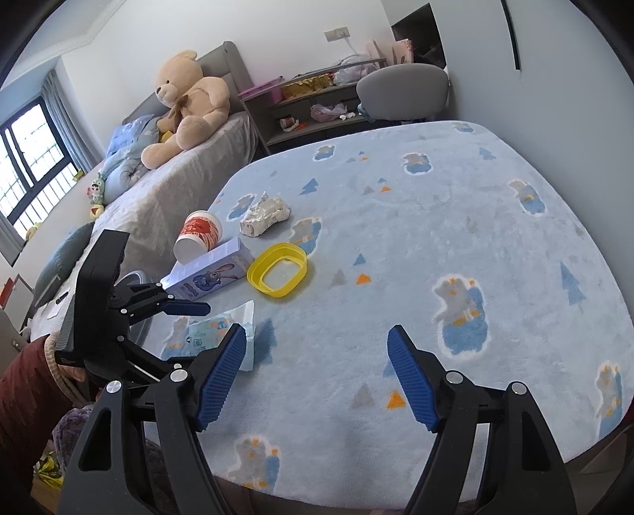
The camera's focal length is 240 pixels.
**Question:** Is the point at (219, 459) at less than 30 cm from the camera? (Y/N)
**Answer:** Y

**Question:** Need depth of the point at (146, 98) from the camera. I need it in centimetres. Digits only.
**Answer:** 150.7

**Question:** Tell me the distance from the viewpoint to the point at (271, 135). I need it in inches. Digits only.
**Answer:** 52.3

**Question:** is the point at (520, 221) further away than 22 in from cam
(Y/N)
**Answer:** N

